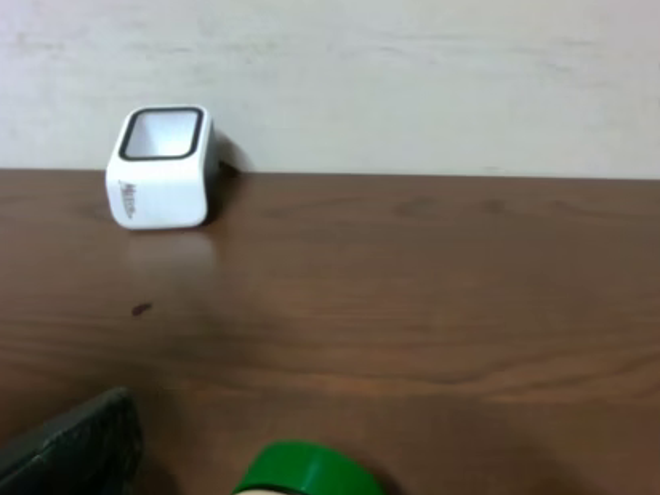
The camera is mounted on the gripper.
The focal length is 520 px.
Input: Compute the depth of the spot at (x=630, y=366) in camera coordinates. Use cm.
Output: The distance from the camera to the spot at (x=630, y=366) is 32.5 cm.
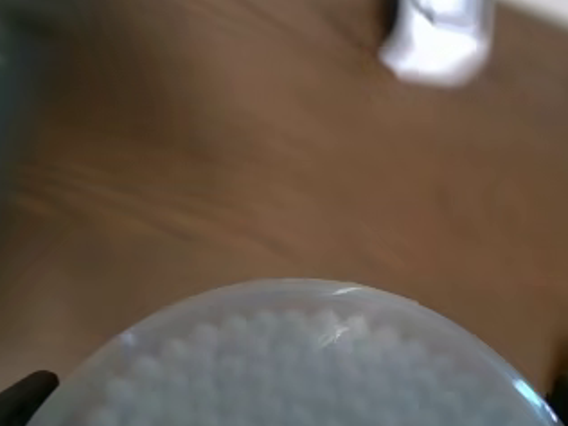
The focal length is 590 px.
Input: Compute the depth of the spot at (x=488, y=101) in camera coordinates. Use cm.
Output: The distance from the camera to the spot at (x=488, y=101) is 63.3 cm.
